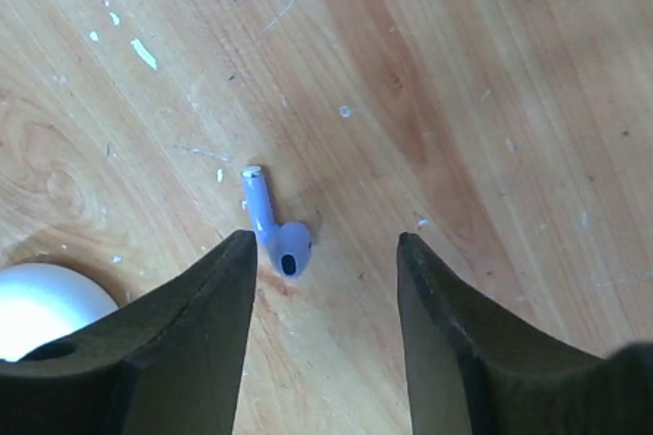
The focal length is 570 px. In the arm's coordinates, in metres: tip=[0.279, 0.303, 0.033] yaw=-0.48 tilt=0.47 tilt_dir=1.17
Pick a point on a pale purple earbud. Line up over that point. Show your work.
Pale purple earbud: at (287, 241)
Where the gripper would land: (330, 216)
Offset right in the image: about -0.012 m
Offset up in the image: about -0.006 m
Image right, in the arm's axes = (cos(yaw), sin(yaw)) = (cos(-0.48), sin(-0.48)) = (0.887, -0.462)
Image up, in the arm's axes = (-sin(yaw), cos(yaw)) = (0.462, 0.887)
Move = offset right * image right + offset up * image up = -0.012 * (0.887, -0.462) + (-0.006) * (0.462, 0.887) = (-0.013, 0.000) m
New position = tip + move = (0.279, 0.303) + (-0.013, 0.000) = (0.266, 0.303) m
Distance to move = sqrt((-0.013)^2 + 0.000^2) = 0.013 m
Lined up before the move (within 0.02 m)? 0.013 < 0.02, so yes
